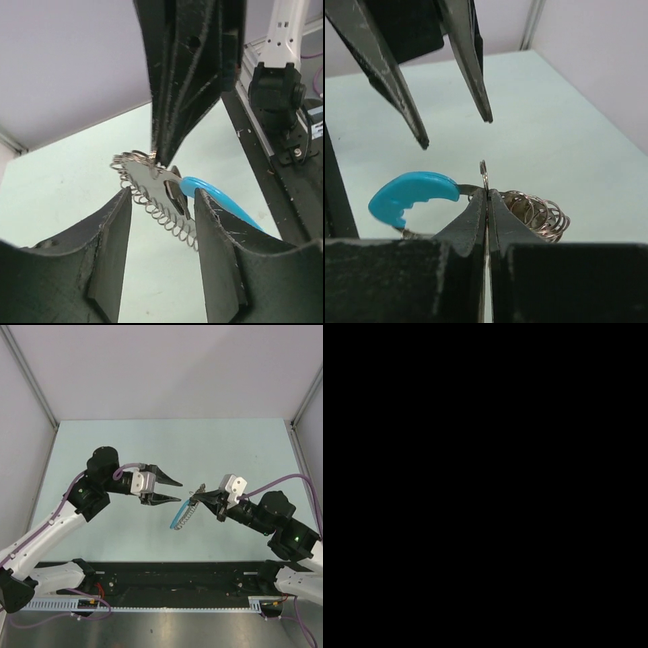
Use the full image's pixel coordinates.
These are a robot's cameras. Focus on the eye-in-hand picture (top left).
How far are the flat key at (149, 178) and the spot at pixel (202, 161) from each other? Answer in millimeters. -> 382 mm.
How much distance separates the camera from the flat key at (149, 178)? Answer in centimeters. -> 20.5 cm.
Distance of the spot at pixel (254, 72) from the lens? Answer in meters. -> 0.452 m.
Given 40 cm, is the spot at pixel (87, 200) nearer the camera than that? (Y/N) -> N.
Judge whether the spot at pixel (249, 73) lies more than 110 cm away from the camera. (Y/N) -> N.
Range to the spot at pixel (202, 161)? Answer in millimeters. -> 573 mm.
